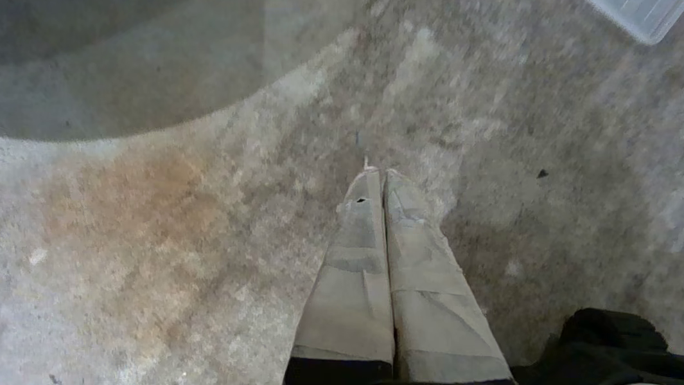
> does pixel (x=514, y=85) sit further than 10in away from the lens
yes
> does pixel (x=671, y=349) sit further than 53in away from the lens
no
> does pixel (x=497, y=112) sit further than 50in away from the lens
no
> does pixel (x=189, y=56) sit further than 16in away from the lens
yes
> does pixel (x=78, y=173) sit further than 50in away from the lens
no
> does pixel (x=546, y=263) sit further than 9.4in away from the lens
yes
